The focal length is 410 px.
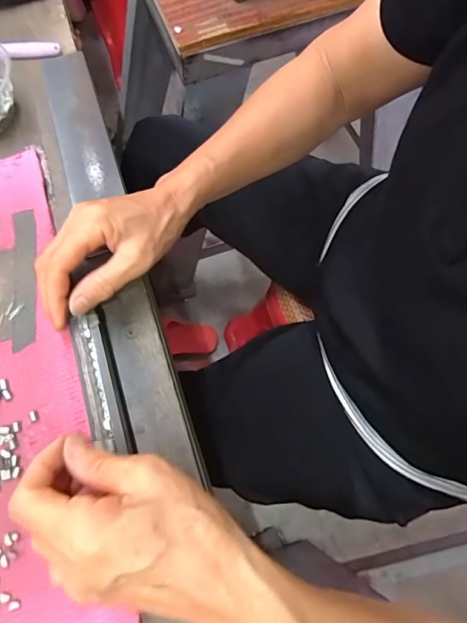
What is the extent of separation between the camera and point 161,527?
0.708 ft

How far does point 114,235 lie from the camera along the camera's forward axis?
0.277 meters

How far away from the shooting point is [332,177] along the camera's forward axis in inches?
20.16

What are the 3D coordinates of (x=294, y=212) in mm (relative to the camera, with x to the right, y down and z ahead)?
(72, -128, 506)

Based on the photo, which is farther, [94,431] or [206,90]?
[206,90]

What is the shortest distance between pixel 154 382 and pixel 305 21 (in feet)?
1.622

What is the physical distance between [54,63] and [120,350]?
32.8cm

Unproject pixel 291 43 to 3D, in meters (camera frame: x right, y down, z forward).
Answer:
(0.077, -0.369, 0.519)

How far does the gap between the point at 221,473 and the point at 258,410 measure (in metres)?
0.087

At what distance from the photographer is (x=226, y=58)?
503 millimetres

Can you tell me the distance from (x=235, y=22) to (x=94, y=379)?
461 millimetres

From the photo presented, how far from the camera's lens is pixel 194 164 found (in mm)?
320

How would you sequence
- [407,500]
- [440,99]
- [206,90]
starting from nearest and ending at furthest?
1. [440,99]
2. [407,500]
3. [206,90]

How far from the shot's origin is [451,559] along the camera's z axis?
31.86 inches

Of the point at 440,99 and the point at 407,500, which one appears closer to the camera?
the point at 440,99

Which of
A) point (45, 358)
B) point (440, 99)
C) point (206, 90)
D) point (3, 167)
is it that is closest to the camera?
point (440, 99)

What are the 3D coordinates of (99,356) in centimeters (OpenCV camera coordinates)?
(-10.0, 3.0, 29.8)

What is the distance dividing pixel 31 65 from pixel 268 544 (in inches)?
37.88

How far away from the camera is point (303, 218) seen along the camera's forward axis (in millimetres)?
506

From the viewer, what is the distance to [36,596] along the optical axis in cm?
27.6

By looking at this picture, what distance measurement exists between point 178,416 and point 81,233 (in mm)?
151

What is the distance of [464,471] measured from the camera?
0.386 metres

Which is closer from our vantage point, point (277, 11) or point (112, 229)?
point (112, 229)
